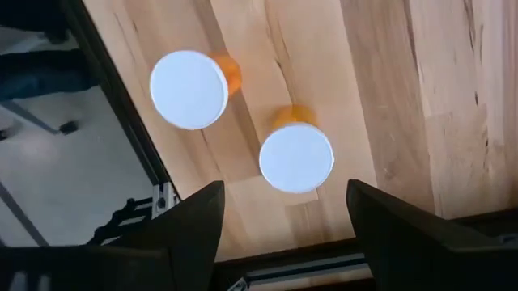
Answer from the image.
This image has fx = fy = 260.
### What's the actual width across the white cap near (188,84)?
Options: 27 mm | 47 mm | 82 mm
47 mm

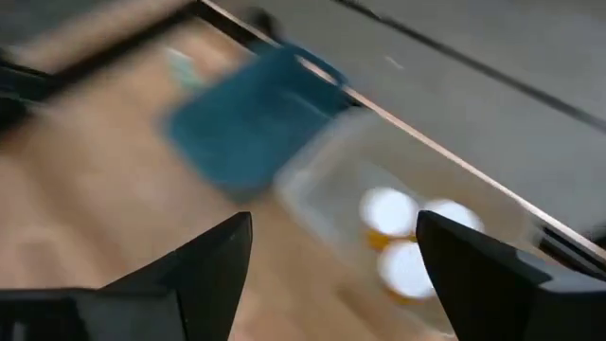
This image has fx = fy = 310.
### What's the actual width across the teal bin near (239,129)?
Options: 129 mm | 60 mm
129 mm

